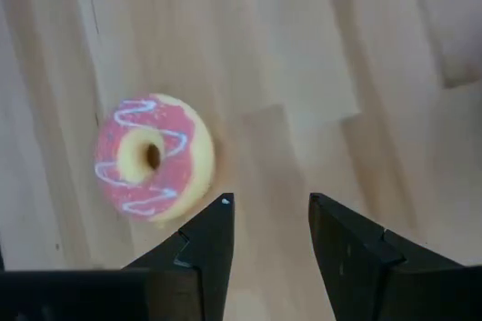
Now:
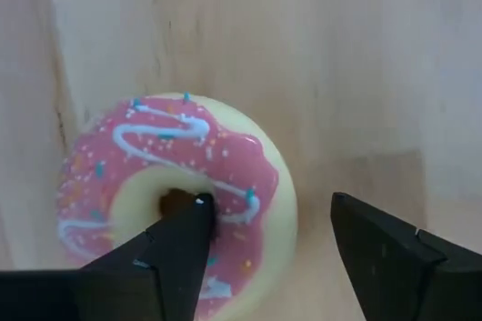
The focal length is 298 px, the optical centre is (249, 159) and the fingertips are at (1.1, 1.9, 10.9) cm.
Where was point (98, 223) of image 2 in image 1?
[111, 162]
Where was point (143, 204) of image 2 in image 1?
[130, 150]
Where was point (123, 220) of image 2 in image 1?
[122, 160]
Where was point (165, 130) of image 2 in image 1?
[137, 109]
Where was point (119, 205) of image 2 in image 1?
[120, 151]
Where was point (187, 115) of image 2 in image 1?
[145, 100]
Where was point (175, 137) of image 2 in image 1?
[141, 112]
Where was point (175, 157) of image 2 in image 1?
[141, 122]
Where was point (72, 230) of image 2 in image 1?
[100, 168]
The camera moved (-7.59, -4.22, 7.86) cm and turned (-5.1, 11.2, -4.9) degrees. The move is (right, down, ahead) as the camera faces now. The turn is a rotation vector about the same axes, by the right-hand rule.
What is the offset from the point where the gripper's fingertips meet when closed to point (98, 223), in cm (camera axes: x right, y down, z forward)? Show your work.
Match in image 1: (111, 162)
Lens distortion: small
With the camera's turn undone = (111, 162) rotated by (5.1, -11.2, 4.9) degrees = (33, 118)
Shift in y = 118 - 223 = -105 px
Pixels from centre = 118 - 159 = -41 px
Depth = (focal length × move down - pixels from centre × move ahead) / shift = (298 × (-4.22) - (-41) × 7.86) / (-105) = (-1257.56 - (-322.26)) / (-105) = -935.3 / (-105) = 8.9 cm
Right of the camera = (x - centre x) × depth / focal length = (98 - 249) × 8.9 / 298 = -4.5 cm
Down from the camera = (y - centre y) × depth / focal length = (223 - 159) × 8.9 / 298 = 1.9 cm
From the fingertips = (right, down, depth) - fingertips = (-4.5, 1.9, 8.9) - (1.1, 1.9, 10.9) = (-5.6, 0.0, -2.0) cm
Between the fingers? no
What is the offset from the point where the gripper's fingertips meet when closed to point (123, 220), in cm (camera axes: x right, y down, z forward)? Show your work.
Match in image 1: (122, 160)
Lens distortion: small
With the camera's turn undone = (122, 160) rotated by (5.1, -11.2, 4.9) degrees = (47, 117)
Shift in y = 117 - 220 = -103 px
Pixels from centre = 117 - 159 = -42 px
Depth = (focal length × move down - pixels from centre × move ahead) / shift = (298 × (-4.22) - (-42) × 7.86) / (-103) = (-1257.56 - (-330.12)) / (-103) = -927.44 / (-103) = 9.0 cm
Right of the camera = (x - centre x) × depth / focal length = (123 - 249) × 9.0 / 298 = -3.8 cm
Down from the camera = (y - centre y) × depth / focal length = (220 - 159) × 9.0 / 298 = 1.8 cm
From the fingertips = (right, down, depth) - fingertips = (-3.8, 1.8, 9.0) - (1.1, 1.9, 10.9) = (-4.9, -0.1, -1.9) cm
Between the fingers? maybe
